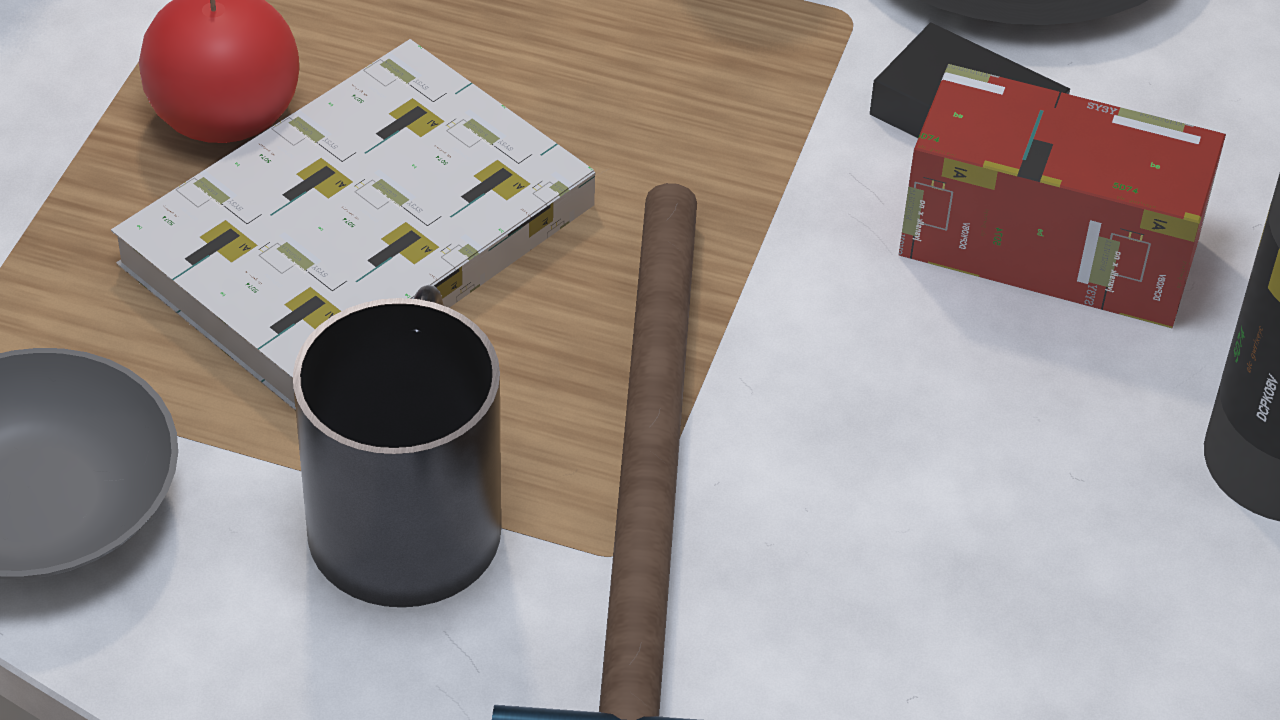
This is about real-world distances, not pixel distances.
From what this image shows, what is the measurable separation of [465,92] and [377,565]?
0.297m

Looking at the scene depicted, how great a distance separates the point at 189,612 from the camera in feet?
3.964

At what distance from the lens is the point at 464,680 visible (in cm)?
119.0

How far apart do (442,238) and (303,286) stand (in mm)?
70

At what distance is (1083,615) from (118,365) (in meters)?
0.439

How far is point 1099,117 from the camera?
132.4cm

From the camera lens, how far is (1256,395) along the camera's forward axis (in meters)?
1.218

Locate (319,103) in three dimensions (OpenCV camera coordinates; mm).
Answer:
(-157, -126, 1384)

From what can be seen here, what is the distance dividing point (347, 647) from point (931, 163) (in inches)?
13.91

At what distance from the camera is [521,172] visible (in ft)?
4.451

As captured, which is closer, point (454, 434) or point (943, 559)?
point (454, 434)

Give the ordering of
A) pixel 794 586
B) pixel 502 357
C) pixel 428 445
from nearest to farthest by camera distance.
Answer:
1. pixel 428 445
2. pixel 794 586
3. pixel 502 357

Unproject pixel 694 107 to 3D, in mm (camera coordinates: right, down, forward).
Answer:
(27, -127, 1425)

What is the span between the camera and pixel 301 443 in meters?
1.172

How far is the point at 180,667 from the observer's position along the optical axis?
3.902 feet

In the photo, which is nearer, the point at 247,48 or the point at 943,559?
the point at 943,559

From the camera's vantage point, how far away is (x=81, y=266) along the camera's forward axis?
4.393 feet
